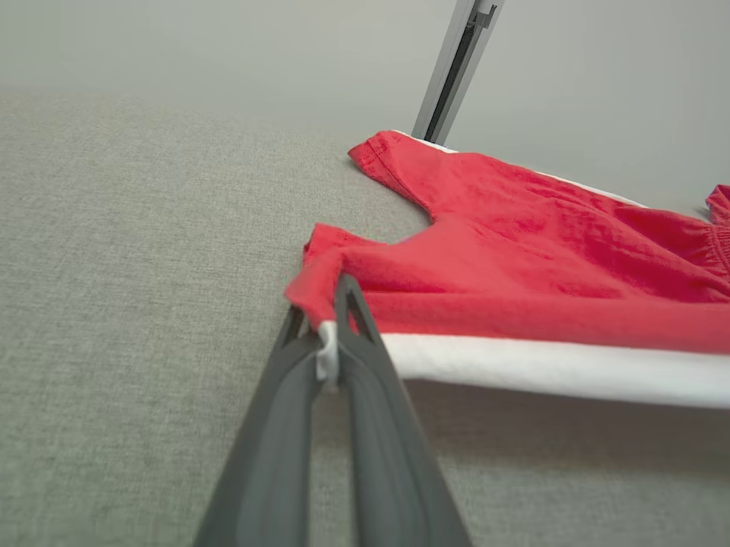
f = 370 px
<question>Compare the depth of point (x=192, y=270) and point (x=341, y=145); which is closer to the camera?</question>
<answer>Point (x=192, y=270) is closer.</answer>
<question>Which one is closer to the lens, point (x=144, y=58) or point (x=699, y=54), in this image?</question>
<answer>Point (x=144, y=58) is closer.</answer>
<question>Need the closer of point (x=484, y=191) and point (x=509, y=274) to the camera.</question>
<answer>Looks like point (x=509, y=274).</answer>
<question>Give the 3D distance separating point (x=192, y=270) and point (x=341, y=145). No need to be exact.</question>
<answer>That's roughly 21 cm.</answer>
<question>If I drew a straight line from point (x=144, y=58) to point (x=699, y=54), how long would it be? No need to be exact.</question>
<answer>Best guess: 101 cm.</answer>
<question>What's the distance to point (x=513, y=273) from the camera position? No need to be exact.</question>
<answer>Close to 22 cm.</answer>
